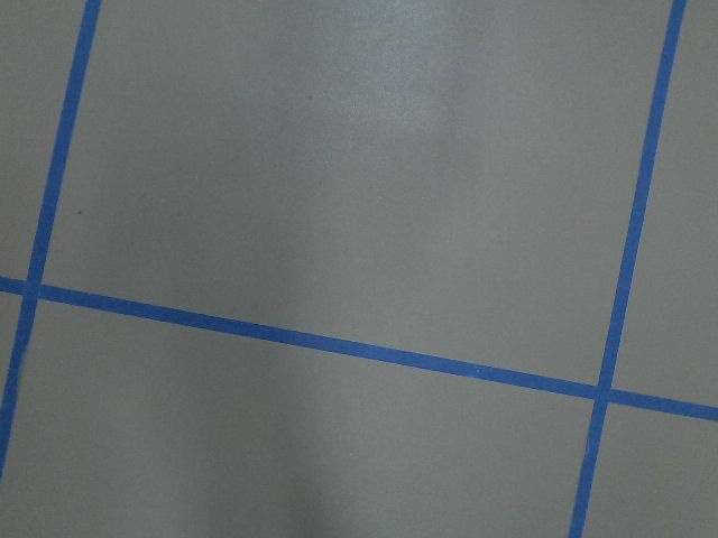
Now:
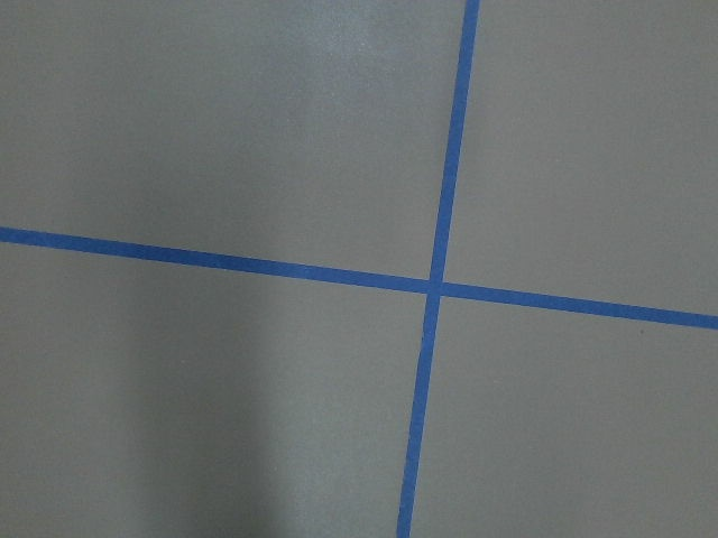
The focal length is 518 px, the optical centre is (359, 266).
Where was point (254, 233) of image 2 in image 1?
[427, 329]
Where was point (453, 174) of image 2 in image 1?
[627, 280]
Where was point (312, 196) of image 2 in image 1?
[487, 296]
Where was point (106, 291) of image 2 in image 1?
[279, 379]
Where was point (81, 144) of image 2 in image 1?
[266, 232]
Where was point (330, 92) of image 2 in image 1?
[512, 193]
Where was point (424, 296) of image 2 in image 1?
[591, 402]
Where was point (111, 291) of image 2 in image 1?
[284, 380]
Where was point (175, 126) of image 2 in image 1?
[358, 219]
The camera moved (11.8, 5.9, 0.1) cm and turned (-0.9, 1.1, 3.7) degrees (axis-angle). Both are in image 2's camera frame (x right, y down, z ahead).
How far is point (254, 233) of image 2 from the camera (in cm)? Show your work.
In image 1: (427, 329)
Lens distortion: small
Corrected for the turn = (427, 329) rotated by (0.9, -1.1, -3.7) degrees = (420, 316)
Parallax in x = 420 - 254 = 166 px
Pixels from centre = 420 - 359 = 61 px
Depth = (focal length * move right - pixels from centre * move ahead) / parallax = (518 * 11.8 - 61 * 0.1) / 166 = (6112.4 - 6.1) / 166 = 6106.3 / 166 = 36.8 cm
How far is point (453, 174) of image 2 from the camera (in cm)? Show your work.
In image 1: (627, 280)
Lens distortion: small
Corrected for the turn = (627, 280) rotated by (0.9, -1.1, -3.7) degrees = (615, 255)
Parallax in x = 615 - 453 = 162 px
Pixels from centre = 615 - 359 = 256 px
Depth = (focal length * move right - pixels from centre * move ahead) / parallax = (518 * 11.8 - 256 * 0.1) / 162 = (6112.4 - 25.6) / 162 = 6086.8 / 162 = 37.6 cm
